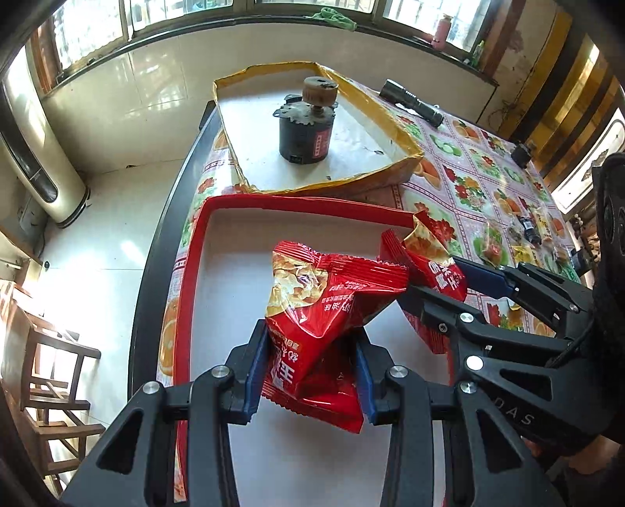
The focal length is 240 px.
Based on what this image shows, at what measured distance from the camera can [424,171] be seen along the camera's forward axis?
0.290 metres

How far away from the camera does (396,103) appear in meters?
0.416

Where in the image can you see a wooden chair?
[17,354]

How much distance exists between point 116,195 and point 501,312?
1.812 meters

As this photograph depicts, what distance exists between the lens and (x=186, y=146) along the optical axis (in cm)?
120.7

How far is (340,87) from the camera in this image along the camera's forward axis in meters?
0.288

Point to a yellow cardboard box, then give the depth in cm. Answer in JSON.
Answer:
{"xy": [352, 187], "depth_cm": 19.8}

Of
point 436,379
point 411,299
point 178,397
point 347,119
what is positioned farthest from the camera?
point 347,119

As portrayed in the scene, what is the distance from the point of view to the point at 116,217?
106.4 centimetres

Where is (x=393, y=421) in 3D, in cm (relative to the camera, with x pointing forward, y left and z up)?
(6.2, -2.7, -5.1)

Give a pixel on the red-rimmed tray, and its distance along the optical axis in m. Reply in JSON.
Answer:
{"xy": [188, 281], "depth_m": 0.151}

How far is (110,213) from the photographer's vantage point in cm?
107.2

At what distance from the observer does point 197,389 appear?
0.211 ft

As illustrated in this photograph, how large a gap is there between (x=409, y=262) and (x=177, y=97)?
1379 millimetres

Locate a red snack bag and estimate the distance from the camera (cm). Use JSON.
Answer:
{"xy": [324, 312], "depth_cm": 9.3}

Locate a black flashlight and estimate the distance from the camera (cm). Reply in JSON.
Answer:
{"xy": [410, 103], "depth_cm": 40.3}

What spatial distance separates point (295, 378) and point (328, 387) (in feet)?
0.053

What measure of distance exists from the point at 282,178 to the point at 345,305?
0.563ft

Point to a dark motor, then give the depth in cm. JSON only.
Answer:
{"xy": [307, 133], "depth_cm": 20.6}

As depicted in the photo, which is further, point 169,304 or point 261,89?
point 261,89

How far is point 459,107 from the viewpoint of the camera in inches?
38.48

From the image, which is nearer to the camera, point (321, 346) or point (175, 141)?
point (321, 346)

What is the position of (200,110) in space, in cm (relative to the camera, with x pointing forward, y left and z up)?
(100.4, 58.5, 82.2)
